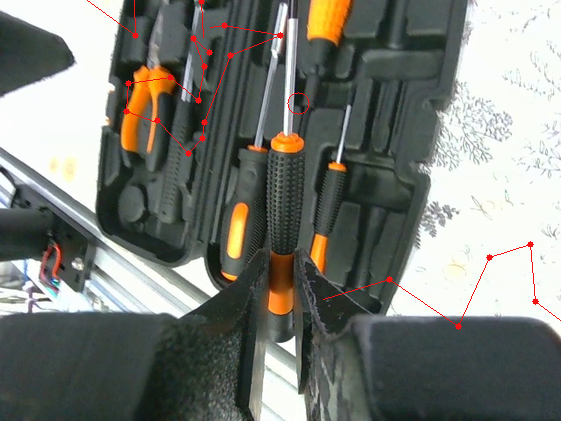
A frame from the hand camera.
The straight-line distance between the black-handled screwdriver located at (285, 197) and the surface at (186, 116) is 20cm.
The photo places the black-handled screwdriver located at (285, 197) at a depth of 12cm.
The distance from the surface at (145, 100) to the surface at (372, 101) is 21cm.
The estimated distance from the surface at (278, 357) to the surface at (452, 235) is 15cm.
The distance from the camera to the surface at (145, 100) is 31cm.
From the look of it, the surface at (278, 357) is 26cm from the camera.
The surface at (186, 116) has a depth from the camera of 28cm.
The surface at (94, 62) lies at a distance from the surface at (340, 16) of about 31cm.
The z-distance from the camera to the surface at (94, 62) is 38cm.
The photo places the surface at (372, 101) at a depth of 20cm.
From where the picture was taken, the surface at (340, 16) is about 21cm away.
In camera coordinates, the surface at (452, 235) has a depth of 20cm.
